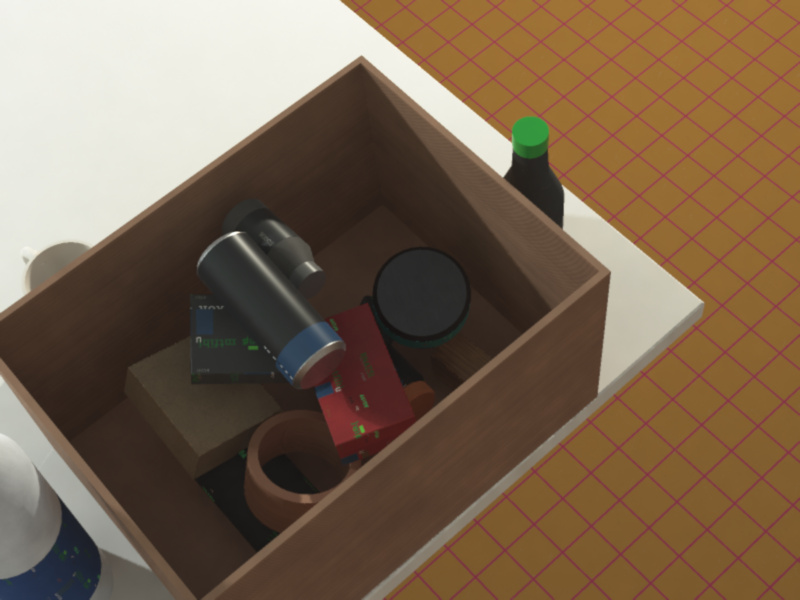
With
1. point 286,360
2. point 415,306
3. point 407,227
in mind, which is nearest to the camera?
point 286,360

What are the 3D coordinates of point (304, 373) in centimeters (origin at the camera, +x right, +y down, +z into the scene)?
(-7.4, 5.7, 105.7)

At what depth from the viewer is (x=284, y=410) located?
1256 mm

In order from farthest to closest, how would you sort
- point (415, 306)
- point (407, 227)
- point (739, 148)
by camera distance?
point (739, 148)
point (407, 227)
point (415, 306)

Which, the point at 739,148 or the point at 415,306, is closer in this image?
the point at 415,306

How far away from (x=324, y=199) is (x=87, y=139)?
1.013 ft

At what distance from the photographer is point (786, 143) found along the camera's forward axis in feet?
7.149

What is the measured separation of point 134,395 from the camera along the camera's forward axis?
115.5cm

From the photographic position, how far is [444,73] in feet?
7.558

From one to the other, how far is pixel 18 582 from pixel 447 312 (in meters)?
0.410

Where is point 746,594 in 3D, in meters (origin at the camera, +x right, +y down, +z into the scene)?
(0.461, 0.392, 1.822)

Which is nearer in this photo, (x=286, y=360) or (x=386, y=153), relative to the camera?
(x=286, y=360)

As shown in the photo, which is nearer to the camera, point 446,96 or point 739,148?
point 446,96

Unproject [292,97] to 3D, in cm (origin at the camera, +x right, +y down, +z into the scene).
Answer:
(-11.3, -21.3, 144.2)

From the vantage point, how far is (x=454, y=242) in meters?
1.267

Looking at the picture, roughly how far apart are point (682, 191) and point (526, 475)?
541mm

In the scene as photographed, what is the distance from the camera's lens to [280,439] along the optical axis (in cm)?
114.5

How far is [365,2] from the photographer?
239.6cm

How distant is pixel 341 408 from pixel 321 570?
130 mm

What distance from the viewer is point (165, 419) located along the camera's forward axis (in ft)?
3.695

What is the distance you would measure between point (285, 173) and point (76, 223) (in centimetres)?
28.7

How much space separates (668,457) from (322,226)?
820 millimetres

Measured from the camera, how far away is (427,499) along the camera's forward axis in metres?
1.110
